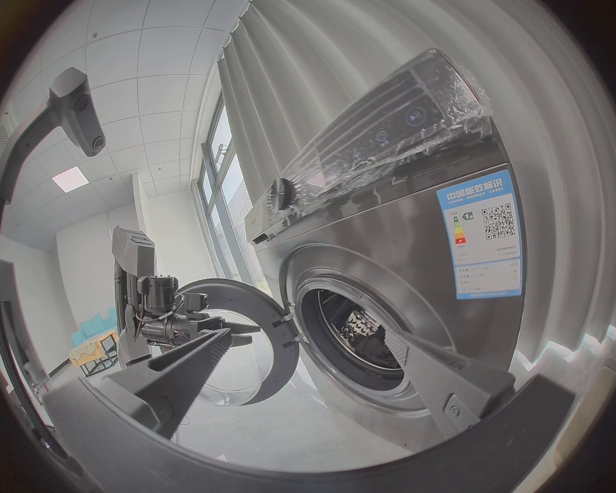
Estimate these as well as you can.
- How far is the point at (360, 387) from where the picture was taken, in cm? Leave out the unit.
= 33.7
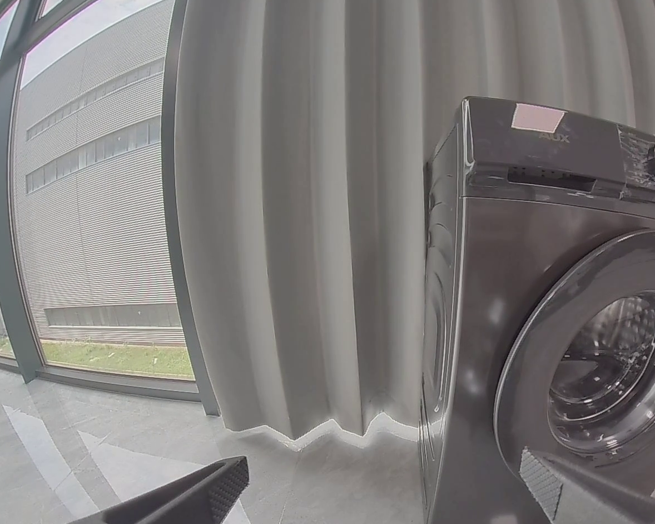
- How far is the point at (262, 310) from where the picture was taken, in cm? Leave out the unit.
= 77.9
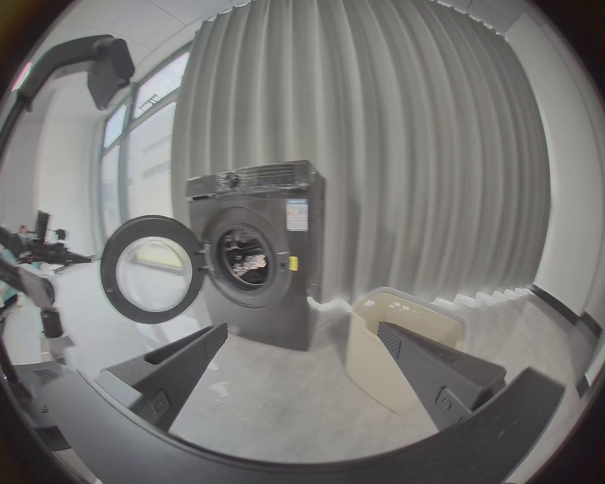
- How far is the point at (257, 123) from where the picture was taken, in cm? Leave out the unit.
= 90.7
